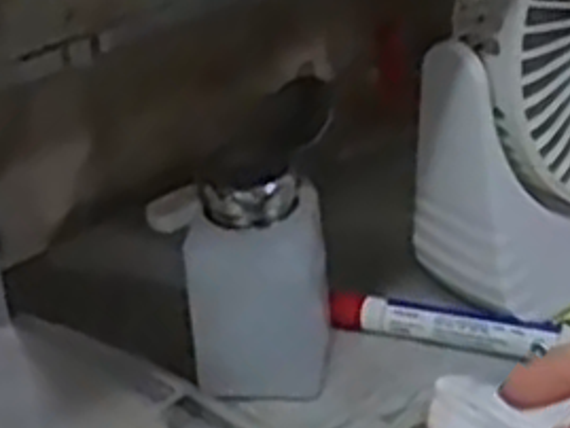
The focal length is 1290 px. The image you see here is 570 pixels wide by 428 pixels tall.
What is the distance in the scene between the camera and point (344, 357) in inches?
23.22

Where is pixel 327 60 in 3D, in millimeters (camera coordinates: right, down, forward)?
(27, -99, 828)

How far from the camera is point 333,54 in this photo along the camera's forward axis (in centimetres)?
82.3

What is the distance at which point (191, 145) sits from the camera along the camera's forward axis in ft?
2.616

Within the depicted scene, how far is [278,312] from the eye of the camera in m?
0.545

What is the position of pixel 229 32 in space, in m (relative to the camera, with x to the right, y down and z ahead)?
(-0.034, -0.111, 0.790)

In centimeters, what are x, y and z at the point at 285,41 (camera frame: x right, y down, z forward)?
(0.0, -11.0, 81.7)

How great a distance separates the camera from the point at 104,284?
65.5 centimetres

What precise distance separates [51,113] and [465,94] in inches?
11.09

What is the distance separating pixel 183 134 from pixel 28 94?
0.113 metres

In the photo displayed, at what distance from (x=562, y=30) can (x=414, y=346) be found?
156 millimetres

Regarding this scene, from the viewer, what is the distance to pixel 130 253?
672mm

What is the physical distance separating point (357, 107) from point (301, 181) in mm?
265

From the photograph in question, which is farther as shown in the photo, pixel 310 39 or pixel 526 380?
pixel 310 39

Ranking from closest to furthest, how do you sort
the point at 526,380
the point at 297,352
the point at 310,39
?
the point at 526,380 → the point at 297,352 → the point at 310,39

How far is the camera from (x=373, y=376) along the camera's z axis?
57.4 cm

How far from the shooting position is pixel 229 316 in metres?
0.541

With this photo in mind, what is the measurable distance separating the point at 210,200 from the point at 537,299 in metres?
0.163

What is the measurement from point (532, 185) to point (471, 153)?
34 millimetres

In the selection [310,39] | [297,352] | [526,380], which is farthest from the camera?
[310,39]

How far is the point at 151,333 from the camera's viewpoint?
0.616 meters
